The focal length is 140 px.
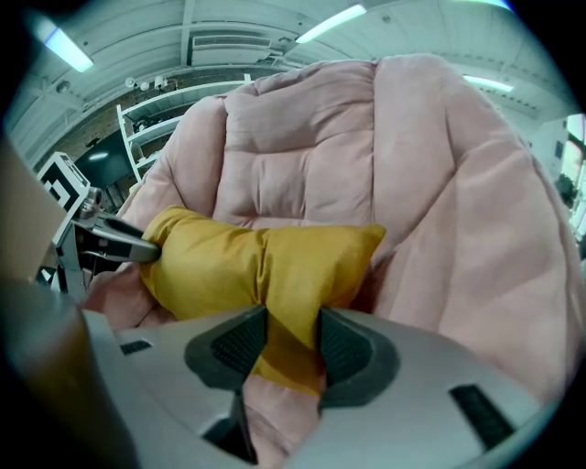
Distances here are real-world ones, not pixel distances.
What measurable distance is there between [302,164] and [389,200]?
0.533 feet

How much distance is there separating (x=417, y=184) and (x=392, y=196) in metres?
0.035

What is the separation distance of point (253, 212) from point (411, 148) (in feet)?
0.936

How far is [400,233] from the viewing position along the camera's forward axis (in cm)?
14.2

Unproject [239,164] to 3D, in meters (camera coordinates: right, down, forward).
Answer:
(-0.125, -0.162, 0.278)

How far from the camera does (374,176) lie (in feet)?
0.580

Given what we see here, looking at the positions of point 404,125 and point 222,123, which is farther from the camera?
point 222,123

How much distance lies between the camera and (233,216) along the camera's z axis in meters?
0.285

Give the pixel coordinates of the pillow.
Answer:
[262, 260]

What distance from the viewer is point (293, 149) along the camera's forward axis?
0.251m

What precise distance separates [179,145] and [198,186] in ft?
0.383

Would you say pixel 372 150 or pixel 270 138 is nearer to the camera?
pixel 372 150

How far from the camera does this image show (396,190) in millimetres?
141

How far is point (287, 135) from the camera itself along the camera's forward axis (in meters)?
0.234

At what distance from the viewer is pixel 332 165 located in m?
0.209

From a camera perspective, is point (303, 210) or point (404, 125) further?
point (303, 210)

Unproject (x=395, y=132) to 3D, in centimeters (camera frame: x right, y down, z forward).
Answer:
(13.1, -13.8, 13.3)

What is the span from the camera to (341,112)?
0.603ft
